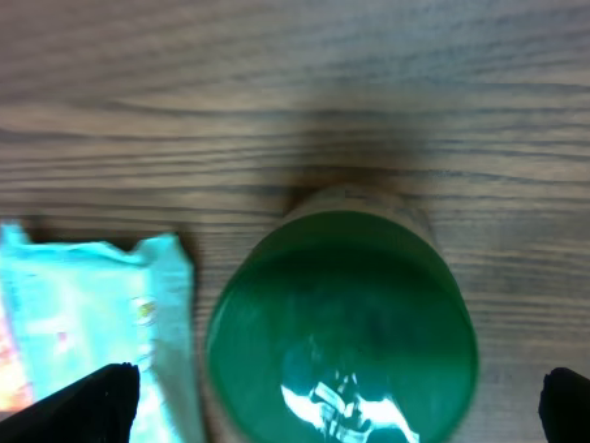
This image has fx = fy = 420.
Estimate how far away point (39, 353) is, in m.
0.177
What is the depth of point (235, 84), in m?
0.168
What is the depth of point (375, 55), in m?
0.161
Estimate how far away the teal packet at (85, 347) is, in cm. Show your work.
Physical span ≈ 7.1 cm
Opposite edges: (19, 352), (191, 339)
Apparent span = √((191 - 19)² + (352 - 339)²) = 172 px
Distance from the camera = focal length × physical span / apparent span = 420 × 7.1 / 172 = 17.3 cm
